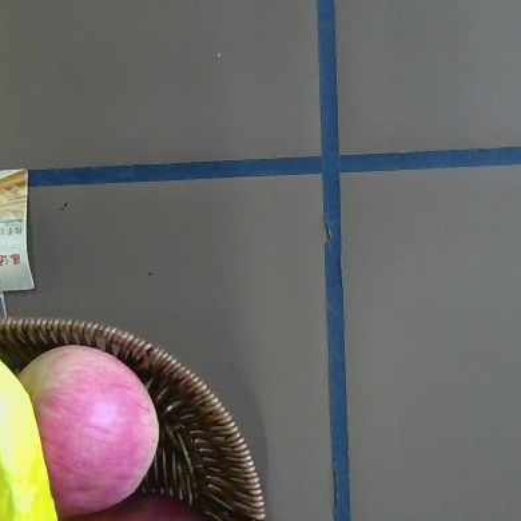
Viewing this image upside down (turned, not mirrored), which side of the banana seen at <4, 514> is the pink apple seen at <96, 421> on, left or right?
left
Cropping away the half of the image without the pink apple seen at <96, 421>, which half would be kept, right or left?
left
